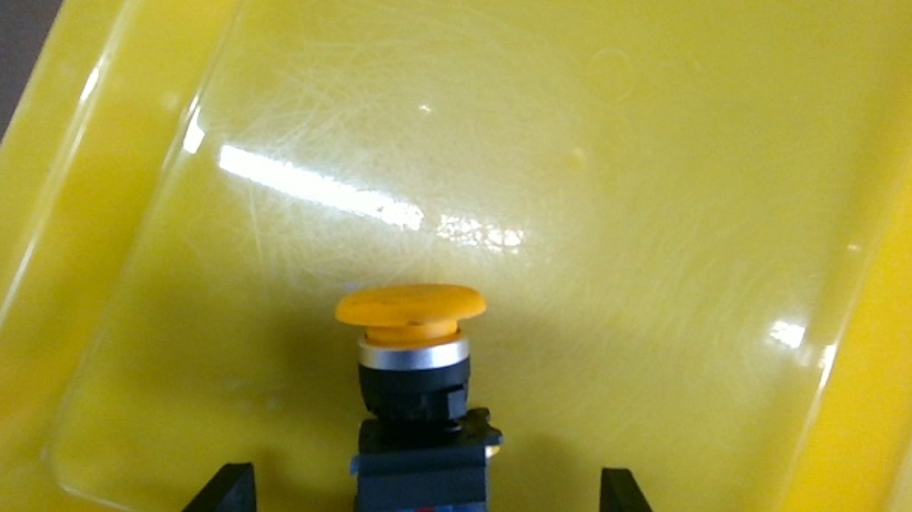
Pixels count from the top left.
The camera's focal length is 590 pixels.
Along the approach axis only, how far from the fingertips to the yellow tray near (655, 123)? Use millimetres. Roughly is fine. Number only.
32
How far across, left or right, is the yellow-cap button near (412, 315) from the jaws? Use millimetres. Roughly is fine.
left 4
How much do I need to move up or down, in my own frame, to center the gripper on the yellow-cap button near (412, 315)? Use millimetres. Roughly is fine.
up 50
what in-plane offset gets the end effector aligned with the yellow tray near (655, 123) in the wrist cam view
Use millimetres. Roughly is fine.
right 69, up 103
